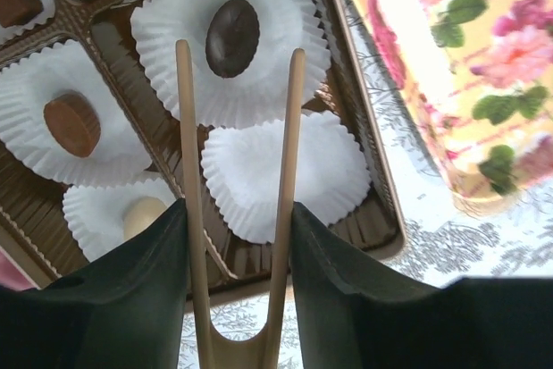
The span of the chocolate near [233, 27] from edge to edge is 2.4cm.
From the white paper cup near [238, 101] to the chocolate near [233, 27] it is 4.0cm.
The maximum extent of the chocolate near [233, 27] is roughly 3.7cm.
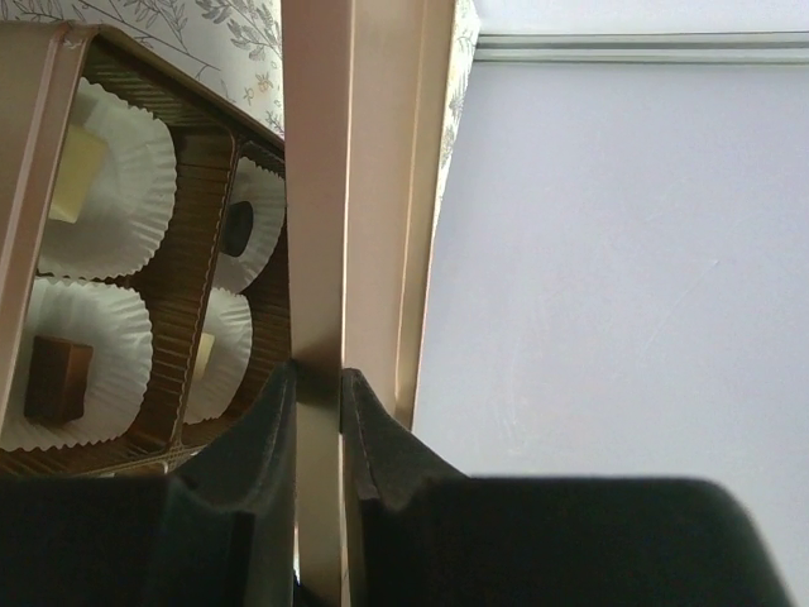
From the chocolate near [60, 366] to the white paper cup near [86, 312] it is 2.7cm.
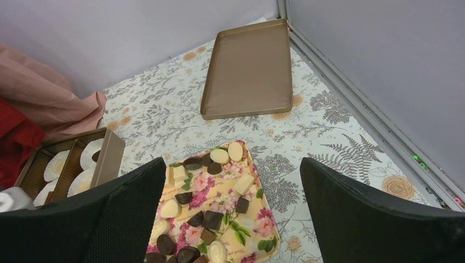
From the brown box near [29, 181] to the chocolate near [214, 216] it is 43.9cm.
